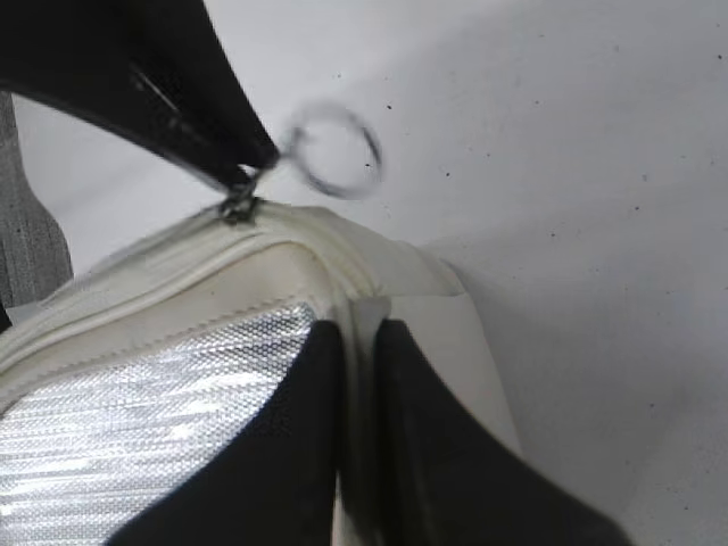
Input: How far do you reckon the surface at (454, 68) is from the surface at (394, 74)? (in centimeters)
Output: 2.7 cm.
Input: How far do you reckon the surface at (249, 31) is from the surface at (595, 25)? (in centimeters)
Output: 15.9 cm.
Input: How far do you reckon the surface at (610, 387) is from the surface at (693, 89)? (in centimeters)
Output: 11.5 cm.
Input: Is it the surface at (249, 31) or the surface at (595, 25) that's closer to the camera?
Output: The surface at (595, 25).
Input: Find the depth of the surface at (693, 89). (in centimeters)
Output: 20.5 cm.
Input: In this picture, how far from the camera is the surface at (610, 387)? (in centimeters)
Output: 21.5 cm.
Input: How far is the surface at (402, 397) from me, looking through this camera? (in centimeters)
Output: 8.7 cm.
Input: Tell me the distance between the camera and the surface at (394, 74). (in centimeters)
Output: 24.9 cm.
